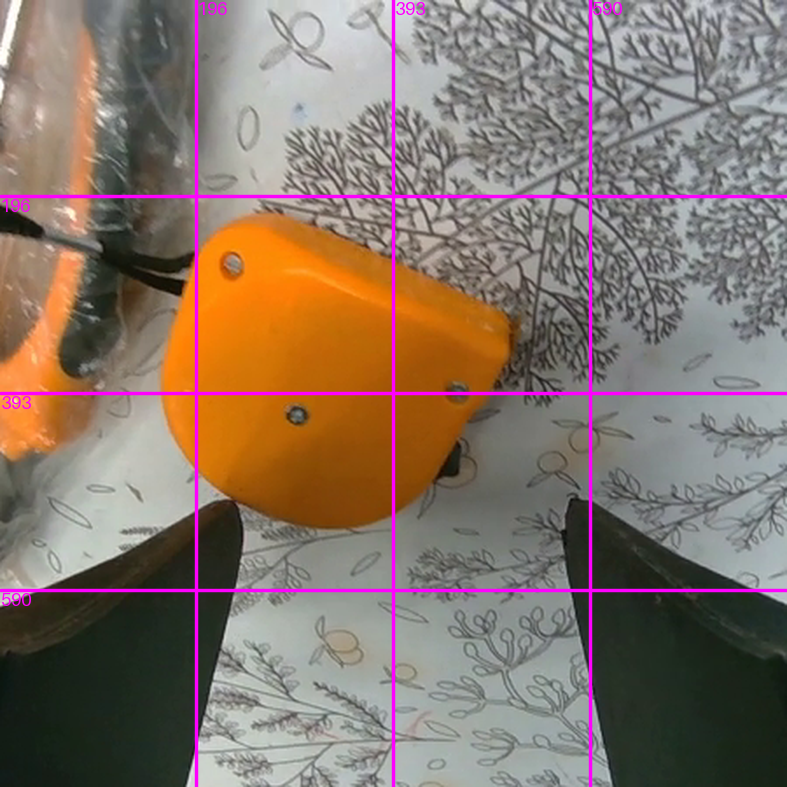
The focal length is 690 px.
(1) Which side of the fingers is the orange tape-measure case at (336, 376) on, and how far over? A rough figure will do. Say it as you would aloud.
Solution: left one centimetre
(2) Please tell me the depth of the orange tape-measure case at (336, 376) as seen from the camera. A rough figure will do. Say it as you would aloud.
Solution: thirteen centimetres
